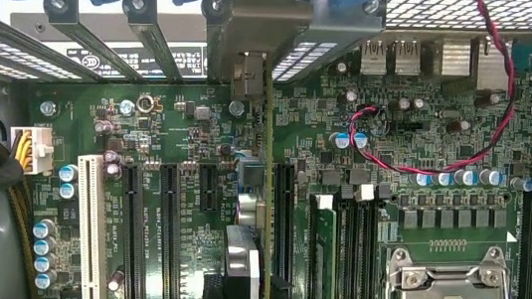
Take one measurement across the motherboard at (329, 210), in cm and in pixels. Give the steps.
True size ≈ 27.2 cm
Edge pixels: (34, 210), (522, 210)
Size in the image = 522 - 34 = 488 px
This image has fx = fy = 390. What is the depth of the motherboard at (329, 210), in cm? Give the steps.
Distance = focal length * true size / size in the image = 390 * 27.2 / 488 = 21.7 cm
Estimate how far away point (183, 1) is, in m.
0.097
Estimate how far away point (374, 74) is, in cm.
19.9
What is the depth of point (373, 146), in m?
0.216
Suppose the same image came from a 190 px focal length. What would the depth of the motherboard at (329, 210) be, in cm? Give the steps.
Distance = focal length * true size / size in the image = 190 * 27.2 / 488 = 10.6 cm
